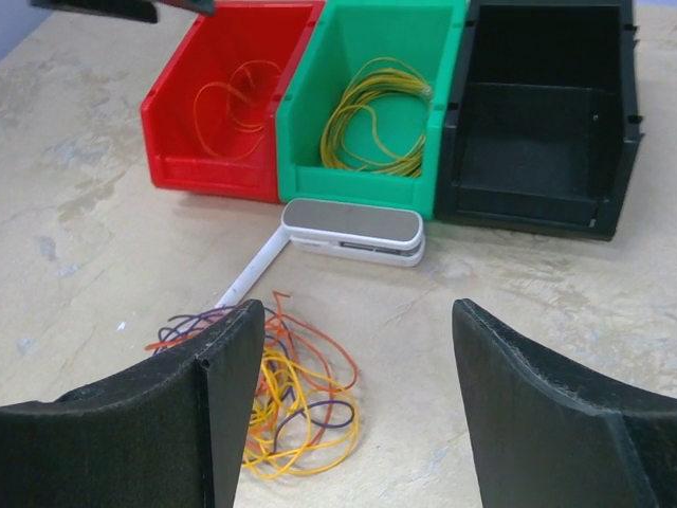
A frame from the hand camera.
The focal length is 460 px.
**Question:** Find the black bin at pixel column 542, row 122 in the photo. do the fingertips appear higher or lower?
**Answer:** Lower

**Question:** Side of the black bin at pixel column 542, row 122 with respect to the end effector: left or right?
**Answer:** Right

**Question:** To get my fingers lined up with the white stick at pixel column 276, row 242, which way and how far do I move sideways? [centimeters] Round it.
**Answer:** Left by 7 cm

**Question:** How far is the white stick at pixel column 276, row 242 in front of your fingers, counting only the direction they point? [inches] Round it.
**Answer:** 6 in

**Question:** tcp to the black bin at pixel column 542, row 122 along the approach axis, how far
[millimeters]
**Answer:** 257 mm

